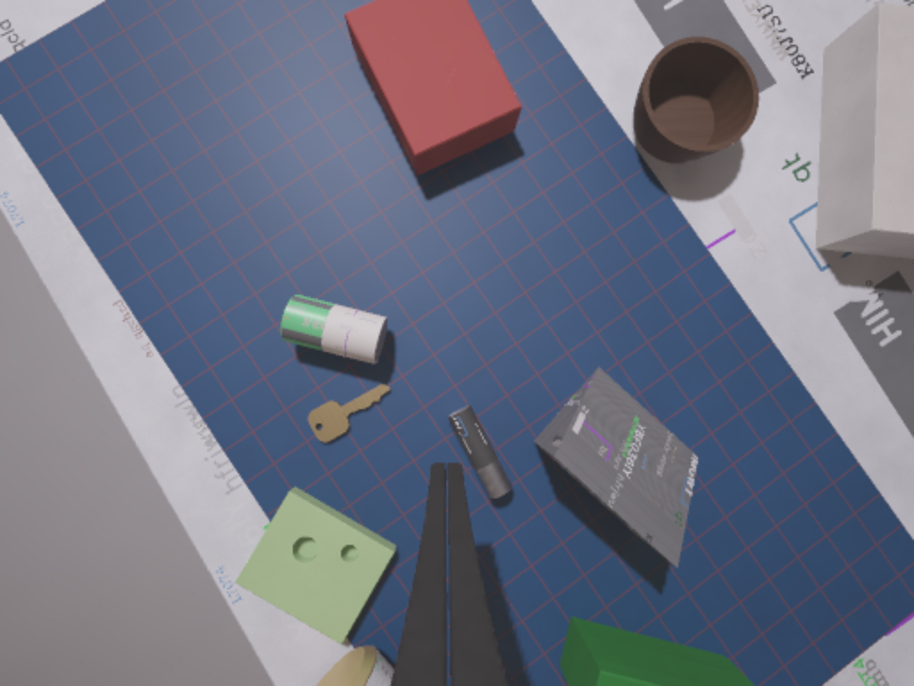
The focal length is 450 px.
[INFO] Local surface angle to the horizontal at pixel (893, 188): 0°
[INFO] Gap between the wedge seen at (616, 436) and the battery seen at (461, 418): 2.2 cm
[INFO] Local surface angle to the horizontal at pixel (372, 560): 0°
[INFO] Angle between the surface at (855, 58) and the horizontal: 90°
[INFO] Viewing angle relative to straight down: 4°
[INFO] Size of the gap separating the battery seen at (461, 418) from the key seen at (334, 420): 3.6 cm
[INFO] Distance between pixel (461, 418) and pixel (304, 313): 9.9 cm
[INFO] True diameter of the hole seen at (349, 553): 0.9 cm
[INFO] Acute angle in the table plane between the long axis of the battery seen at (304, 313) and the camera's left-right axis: 14°
